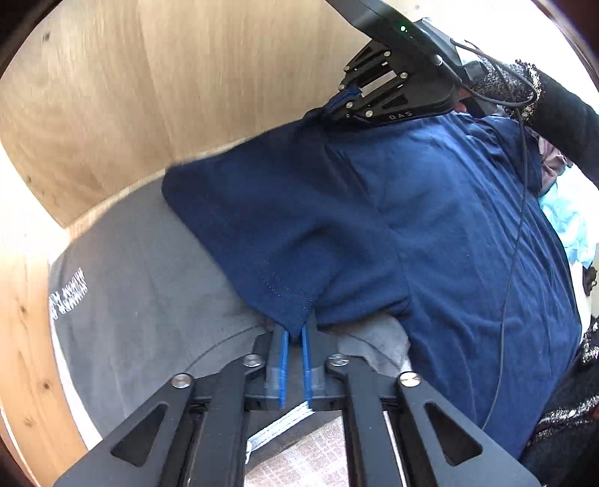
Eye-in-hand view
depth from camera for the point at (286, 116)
Approximately 33.4cm
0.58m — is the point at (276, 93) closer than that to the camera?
Yes
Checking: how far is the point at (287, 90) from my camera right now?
Approximately 29.2cm
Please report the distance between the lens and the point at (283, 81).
Approximately 27.3cm
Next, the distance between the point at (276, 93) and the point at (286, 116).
Approximately 5.1cm
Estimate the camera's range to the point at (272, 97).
Approximately 28.9cm
